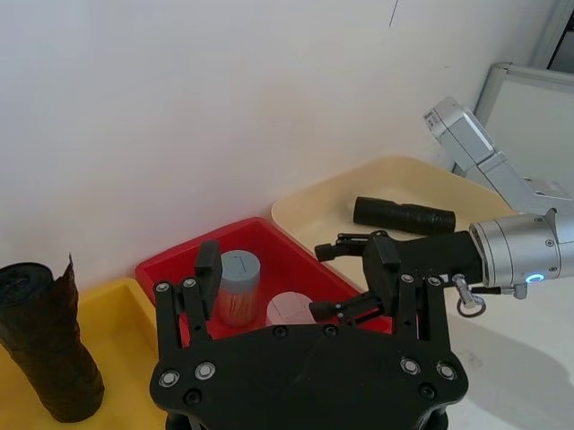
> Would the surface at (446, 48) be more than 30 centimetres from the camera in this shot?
Yes
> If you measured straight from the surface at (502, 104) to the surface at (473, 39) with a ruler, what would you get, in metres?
~0.218 metres
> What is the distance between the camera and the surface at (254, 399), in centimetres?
10.0 centimetres, roughly.
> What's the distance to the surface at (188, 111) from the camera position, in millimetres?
That's 371 millimetres.
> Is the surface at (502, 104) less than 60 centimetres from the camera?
No
